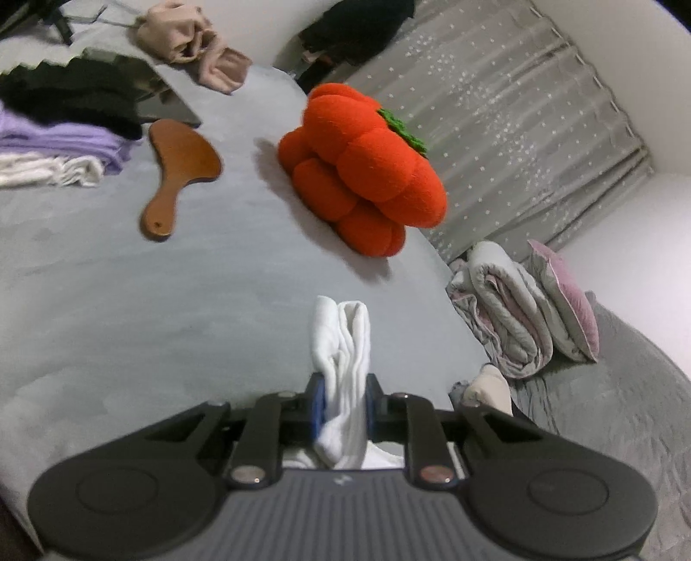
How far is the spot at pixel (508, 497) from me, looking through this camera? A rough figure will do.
Roughly 5 cm.
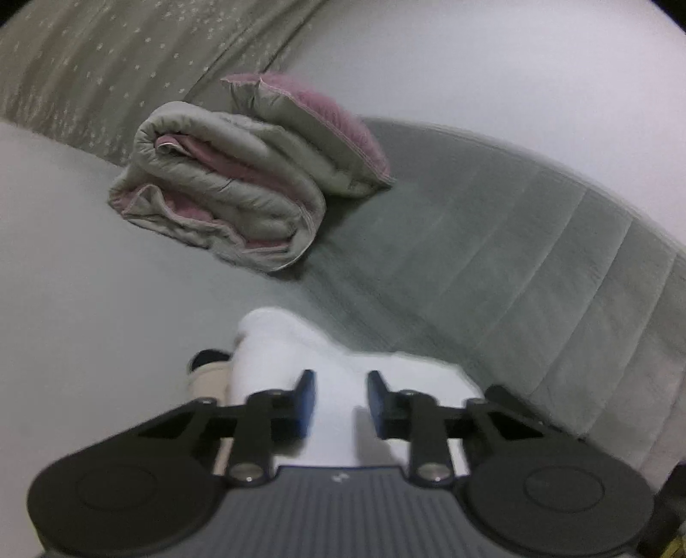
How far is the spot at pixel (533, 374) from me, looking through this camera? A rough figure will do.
Roughly 48 cm.
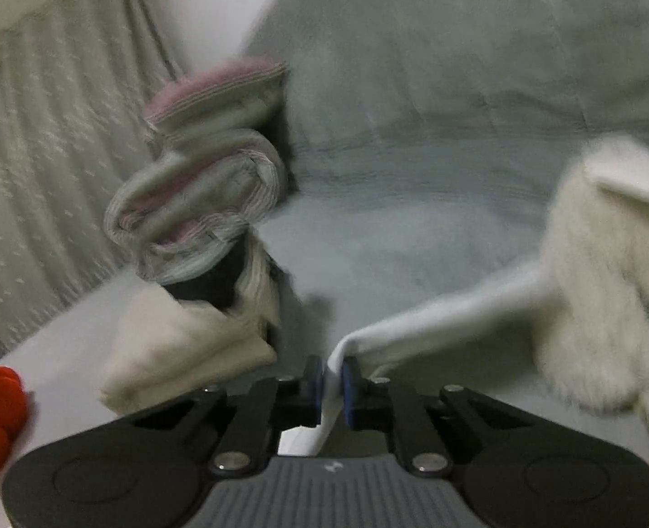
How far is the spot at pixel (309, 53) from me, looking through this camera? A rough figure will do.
Roughly 72 cm.
